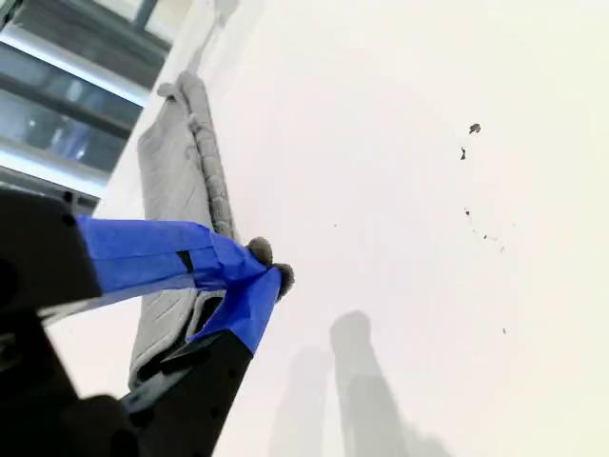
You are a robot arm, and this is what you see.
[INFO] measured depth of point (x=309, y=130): 22.0 centimeters
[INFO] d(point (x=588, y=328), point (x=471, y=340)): 2.9 centimeters
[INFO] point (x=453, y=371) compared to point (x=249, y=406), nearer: point (x=453, y=371)
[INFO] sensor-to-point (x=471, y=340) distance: 11.7 centimeters
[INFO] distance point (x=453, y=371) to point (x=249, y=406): 10.0 centimeters
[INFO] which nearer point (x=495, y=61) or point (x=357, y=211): point (x=495, y=61)
